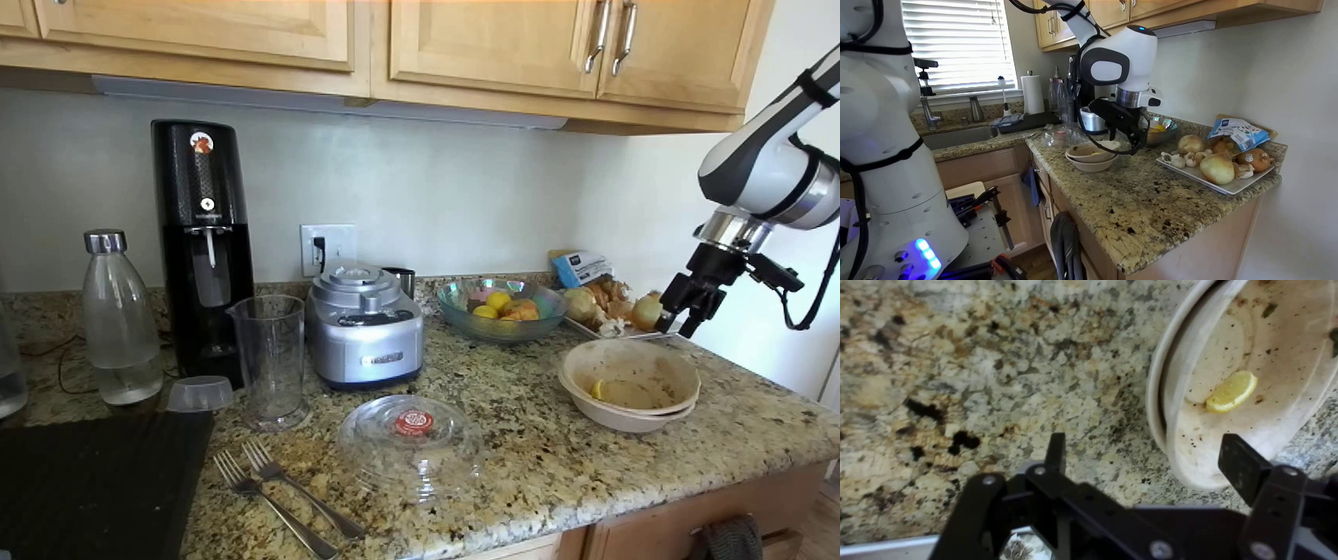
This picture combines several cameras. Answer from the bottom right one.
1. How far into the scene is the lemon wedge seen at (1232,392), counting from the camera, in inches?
I'd say 11 inches.
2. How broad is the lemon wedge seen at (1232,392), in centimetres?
Just about 3 centimetres.
